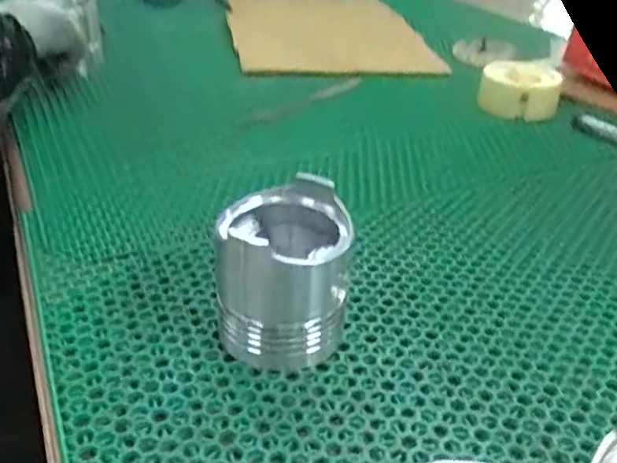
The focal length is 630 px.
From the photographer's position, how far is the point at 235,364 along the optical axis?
1.316 ft

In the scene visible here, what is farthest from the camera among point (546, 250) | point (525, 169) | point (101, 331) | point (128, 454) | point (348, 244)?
point (525, 169)

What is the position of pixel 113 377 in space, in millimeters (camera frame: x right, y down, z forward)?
(-120, 90, 385)

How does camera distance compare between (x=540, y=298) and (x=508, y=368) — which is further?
(x=540, y=298)

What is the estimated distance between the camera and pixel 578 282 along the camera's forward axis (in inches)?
19.26

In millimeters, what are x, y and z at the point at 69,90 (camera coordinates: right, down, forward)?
(-318, -187, 834)

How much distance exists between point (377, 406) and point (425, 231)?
0.681ft

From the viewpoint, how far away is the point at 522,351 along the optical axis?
422 millimetres

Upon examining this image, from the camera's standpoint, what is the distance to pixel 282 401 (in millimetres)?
376

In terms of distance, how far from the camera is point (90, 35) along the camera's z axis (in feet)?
2.764

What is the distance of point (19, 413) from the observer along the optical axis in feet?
2.630

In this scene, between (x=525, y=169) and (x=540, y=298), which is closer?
(x=540, y=298)

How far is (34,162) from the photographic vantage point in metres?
0.805

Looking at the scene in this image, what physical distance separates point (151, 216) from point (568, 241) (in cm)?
36.3

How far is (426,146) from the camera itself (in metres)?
0.692

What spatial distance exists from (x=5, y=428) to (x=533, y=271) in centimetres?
69.1

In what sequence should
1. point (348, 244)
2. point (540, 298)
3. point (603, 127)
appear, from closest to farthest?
point (348, 244) < point (540, 298) < point (603, 127)

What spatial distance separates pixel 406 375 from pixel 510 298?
0.403 ft

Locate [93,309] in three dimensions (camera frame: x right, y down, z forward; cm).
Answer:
(-15.0, 5.4, 43.6)

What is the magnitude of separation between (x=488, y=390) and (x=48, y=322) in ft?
0.958

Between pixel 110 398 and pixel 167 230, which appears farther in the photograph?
pixel 167 230

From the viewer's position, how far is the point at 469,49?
98.6 cm

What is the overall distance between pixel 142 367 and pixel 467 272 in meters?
0.258
